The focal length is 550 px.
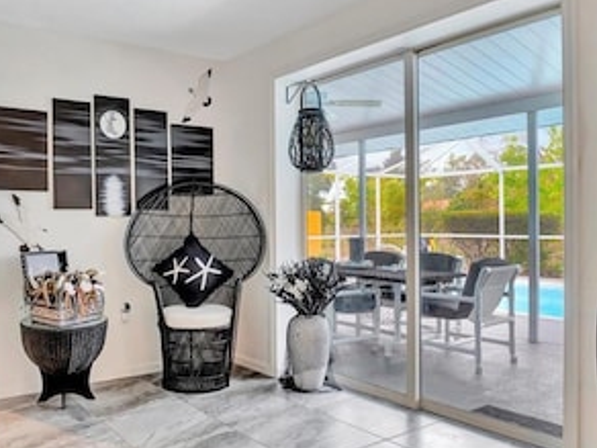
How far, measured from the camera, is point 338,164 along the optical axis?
4.03 m

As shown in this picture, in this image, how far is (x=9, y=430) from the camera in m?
2.81

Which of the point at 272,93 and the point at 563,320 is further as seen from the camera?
the point at 272,93

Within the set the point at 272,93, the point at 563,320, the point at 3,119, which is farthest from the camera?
the point at 272,93

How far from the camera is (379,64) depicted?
3.64 m

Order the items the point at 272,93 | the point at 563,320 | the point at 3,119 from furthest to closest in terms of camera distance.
the point at 272,93, the point at 3,119, the point at 563,320

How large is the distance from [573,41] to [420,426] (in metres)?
2.06

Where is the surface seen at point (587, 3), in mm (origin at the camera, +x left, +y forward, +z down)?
(-1176, 2539, -929)

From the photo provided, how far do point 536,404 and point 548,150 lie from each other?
1.41 m

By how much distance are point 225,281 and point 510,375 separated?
191 cm

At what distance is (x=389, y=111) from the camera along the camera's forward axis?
3.71m

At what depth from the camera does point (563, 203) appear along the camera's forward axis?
268 cm

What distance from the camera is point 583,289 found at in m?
2.59

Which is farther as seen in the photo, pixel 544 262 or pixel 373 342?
pixel 373 342

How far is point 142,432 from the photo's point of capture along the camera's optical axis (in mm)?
2887

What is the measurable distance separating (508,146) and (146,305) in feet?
8.65

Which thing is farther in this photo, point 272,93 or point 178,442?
point 272,93

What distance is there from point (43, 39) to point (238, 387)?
2.76 meters

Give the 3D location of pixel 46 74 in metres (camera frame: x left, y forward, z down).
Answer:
(1.75, 3.51, -1.03)

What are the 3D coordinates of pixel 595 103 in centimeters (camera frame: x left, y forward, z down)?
(-120, 252, -50)

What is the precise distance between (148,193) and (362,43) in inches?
72.5

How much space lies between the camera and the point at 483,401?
3.38 metres

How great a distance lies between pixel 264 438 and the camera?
290cm
